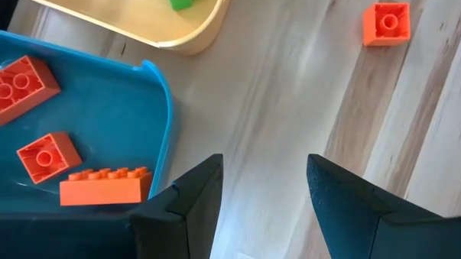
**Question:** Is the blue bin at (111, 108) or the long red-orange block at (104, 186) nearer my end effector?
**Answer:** the long red-orange block

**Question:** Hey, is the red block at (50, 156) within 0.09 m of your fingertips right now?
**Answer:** no

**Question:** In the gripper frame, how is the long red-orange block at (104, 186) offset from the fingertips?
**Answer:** 0.124 m to the left, then 0.059 m down, then 0.071 m forward

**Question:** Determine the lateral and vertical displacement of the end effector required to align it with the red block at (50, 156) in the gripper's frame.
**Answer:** 0.182 m to the left, then 0.044 m down

